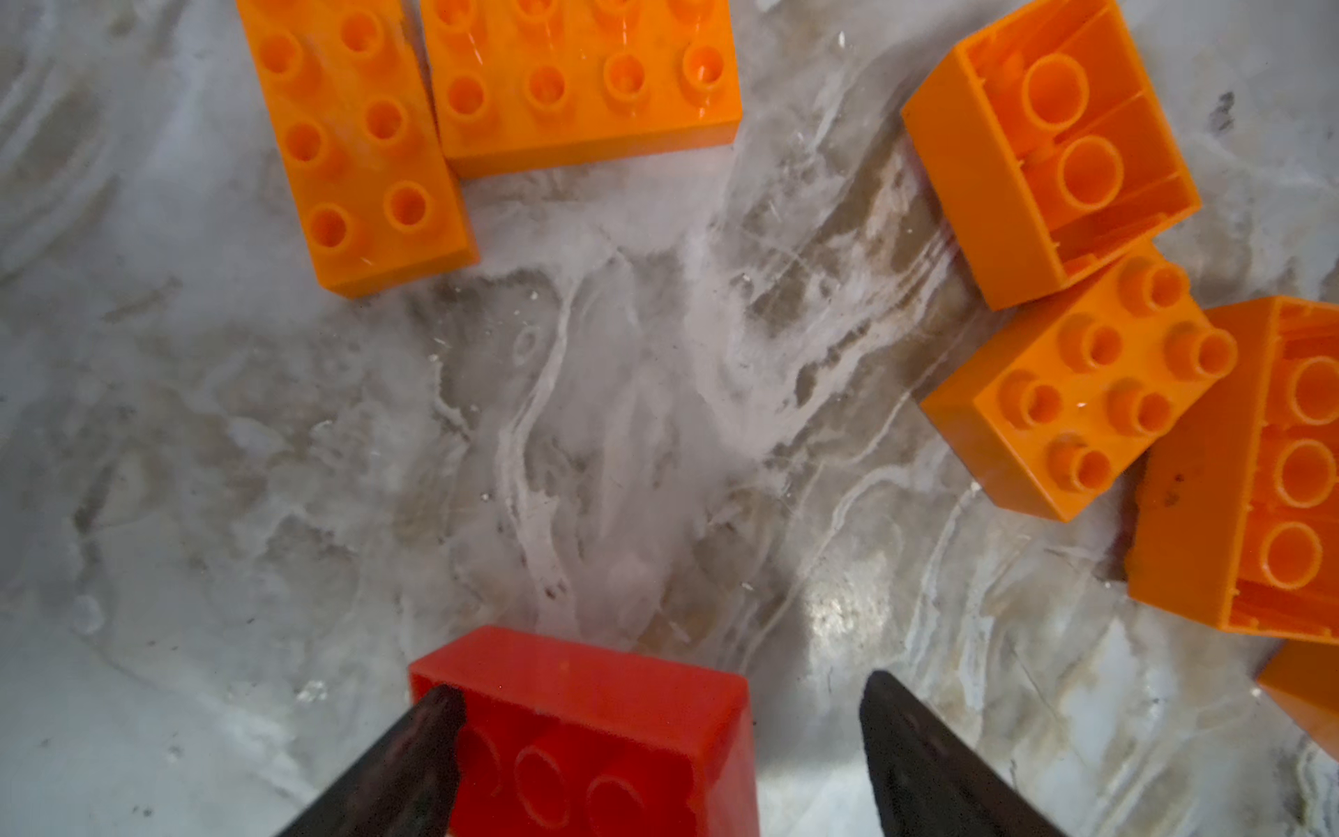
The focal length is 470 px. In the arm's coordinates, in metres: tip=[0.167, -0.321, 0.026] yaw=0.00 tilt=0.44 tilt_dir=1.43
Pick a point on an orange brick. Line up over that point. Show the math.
Orange brick: at (374, 184)
Going straight down, the gripper lands at: (650, 667)
Gap right in the picture: about -0.057 m
Gap up in the picture: about 0.100 m
Picture right, in the arm's axes = (cos(yaw), sin(yaw)) = (cos(0.00), sin(0.00)) = (1.000, 0.000)
Picture up, in the arm's axes = (-sin(yaw), cos(yaw)) = (0.000, 1.000)
Move = gap right * picture right + gap up * picture up = -0.057 * (1.000, 0.000) + 0.100 * (0.000, 1.000) = (-0.057, 0.100) m
Target = tip + move = (0.167, -0.321) + (-0.057, 0.100) = (0.110, -0.221) m
Length of the move = sqrt((-0.057)^2 + 0.100^2) = 0.115 m
Lined up before the move (within 0.02 m)? 0.115 >= 0.02, so no
